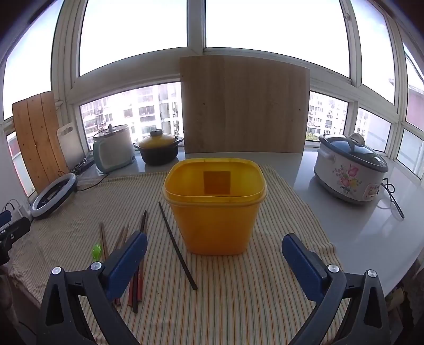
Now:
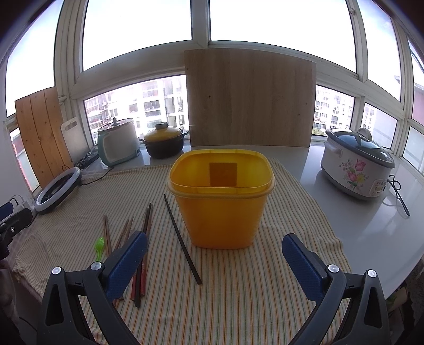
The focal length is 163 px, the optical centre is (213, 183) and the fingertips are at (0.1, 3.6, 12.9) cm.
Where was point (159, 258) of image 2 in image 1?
[155, 265]
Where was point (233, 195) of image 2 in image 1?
[226, 204]
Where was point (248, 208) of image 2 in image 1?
[242, 216]
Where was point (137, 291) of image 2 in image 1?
[134, 297]
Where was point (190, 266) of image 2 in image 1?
[186, 272]
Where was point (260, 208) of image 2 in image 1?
[253, 215]
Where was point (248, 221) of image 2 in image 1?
[241, 228]
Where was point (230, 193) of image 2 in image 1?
[223, 202]
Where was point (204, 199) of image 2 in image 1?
[198, 208]
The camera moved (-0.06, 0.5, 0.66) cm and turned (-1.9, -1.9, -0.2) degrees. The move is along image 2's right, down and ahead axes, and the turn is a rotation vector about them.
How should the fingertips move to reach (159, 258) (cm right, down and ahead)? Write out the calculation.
Same point in image 1: (155, 265)
Lens distortion: too large to triangulate
Depth by eye ~ 25.6 cm
Right of the camera ~ -9.5 cm
Down from the camera ~ 13.4 cm
Offset = (right, down, depth) - fingertips = (-9.5, 13.4, 25.6) - (0.1, 3.6, 12.9) = (-9.6, 9.8, 12.7) cm
If I closed now, would that point be between the fingertips? no
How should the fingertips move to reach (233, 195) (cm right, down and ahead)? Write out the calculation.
Same point in image 1: (226, 204)
Lens distortion: small
Corrected for the turn = (226, 204) rotated by (1.9, 1.9, 0.2) degrees = (231, 199)
Shift in y = 199 - 195 = 4 px, too small to triangulate
Depth by eye ~ 18.4 cm
Right of the camera = (x - centre x) * depth / focal length = (233 - 213) * 18.4 / 163 = 2.3 cm
Down from the camera = (y - centre y) * depth / focal length = (195 - 183) * 18.4 / 163 = 1.4 cm
Offset = (right, down, depth) - fingertips = (2.3, 1.4, 18.4) - (0.1, 3.6, 12.9) = (2.2, -2.2, 5.5) cm
If I closed now, would that point be between the fingertips? no
